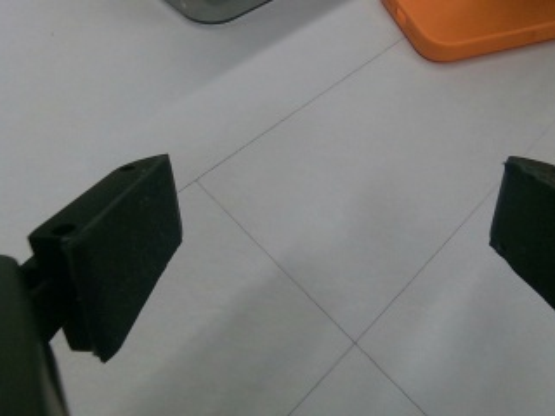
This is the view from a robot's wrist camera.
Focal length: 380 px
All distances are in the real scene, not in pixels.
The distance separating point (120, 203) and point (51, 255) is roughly 1.5 cm.
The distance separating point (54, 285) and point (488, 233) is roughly 14.9 cm.
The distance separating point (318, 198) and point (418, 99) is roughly 8.0 cm.
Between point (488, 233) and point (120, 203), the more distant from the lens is point (488, 233).
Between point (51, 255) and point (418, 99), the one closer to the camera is point (51, 255).
